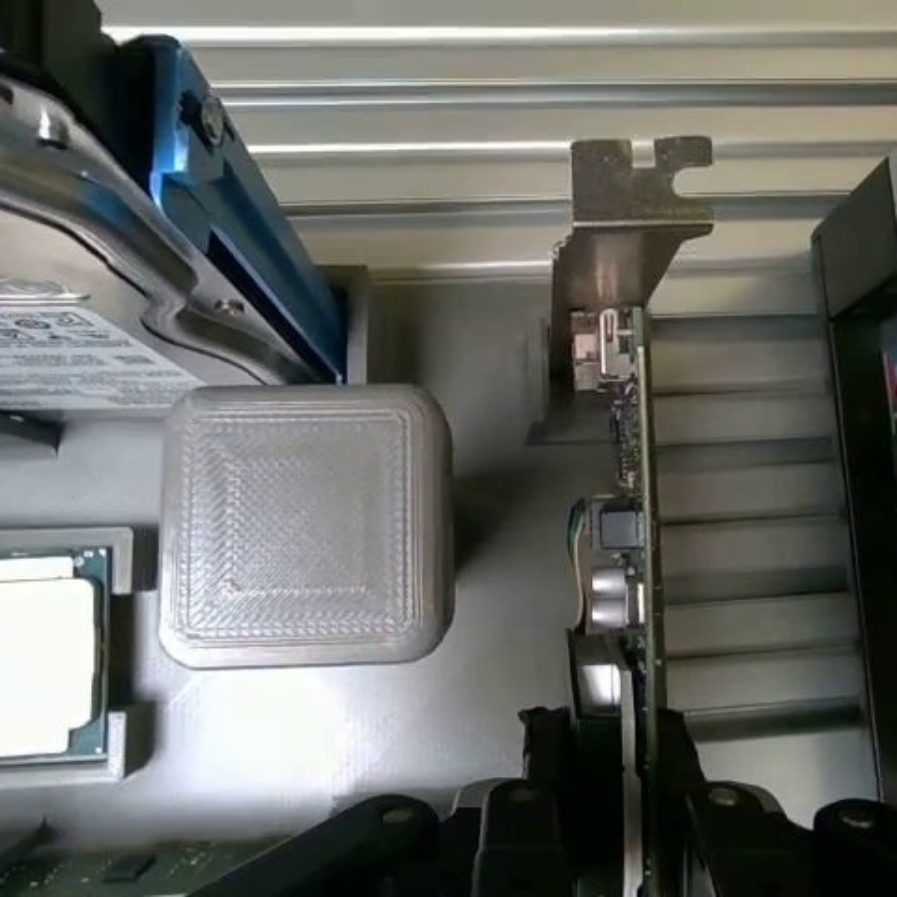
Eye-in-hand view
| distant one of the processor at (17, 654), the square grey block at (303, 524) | processor |
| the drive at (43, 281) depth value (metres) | 0.10 |
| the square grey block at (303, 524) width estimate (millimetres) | 29 |
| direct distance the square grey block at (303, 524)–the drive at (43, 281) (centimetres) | 7 |
